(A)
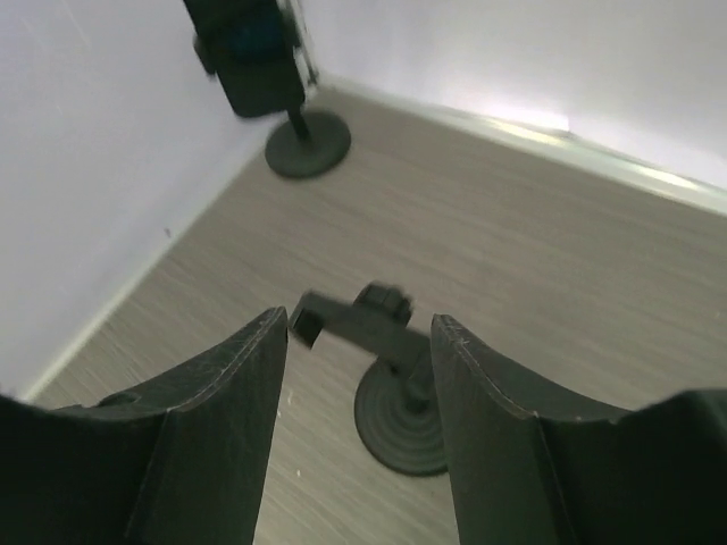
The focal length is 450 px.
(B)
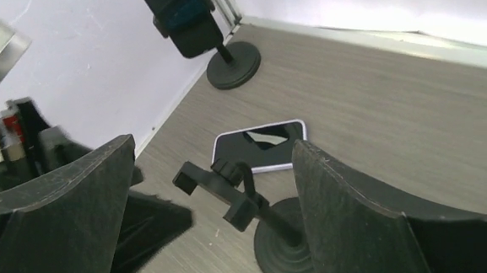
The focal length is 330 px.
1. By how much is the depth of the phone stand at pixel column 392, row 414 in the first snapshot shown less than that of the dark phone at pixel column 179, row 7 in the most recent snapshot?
4.6 inches
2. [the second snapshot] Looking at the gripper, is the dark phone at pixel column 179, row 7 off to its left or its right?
left
